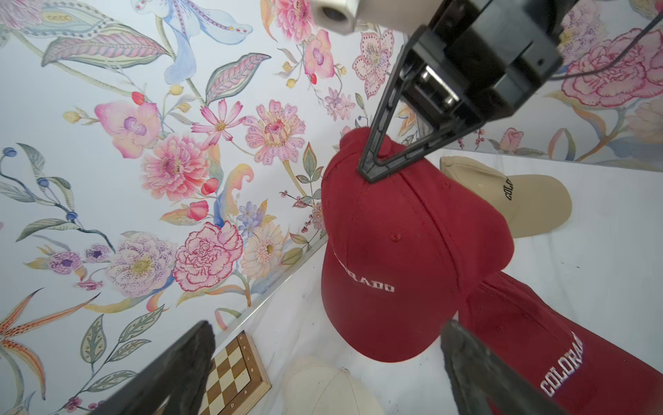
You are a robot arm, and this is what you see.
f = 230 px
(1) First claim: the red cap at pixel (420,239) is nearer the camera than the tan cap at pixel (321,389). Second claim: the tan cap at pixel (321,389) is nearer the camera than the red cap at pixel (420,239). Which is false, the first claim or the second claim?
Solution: the second claim
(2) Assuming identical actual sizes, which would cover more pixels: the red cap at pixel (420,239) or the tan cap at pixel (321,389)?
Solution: the red cap
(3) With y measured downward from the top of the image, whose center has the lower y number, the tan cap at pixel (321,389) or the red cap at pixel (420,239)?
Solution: the red cap
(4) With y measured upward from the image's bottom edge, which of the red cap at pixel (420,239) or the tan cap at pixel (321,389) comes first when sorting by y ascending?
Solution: the tan cap
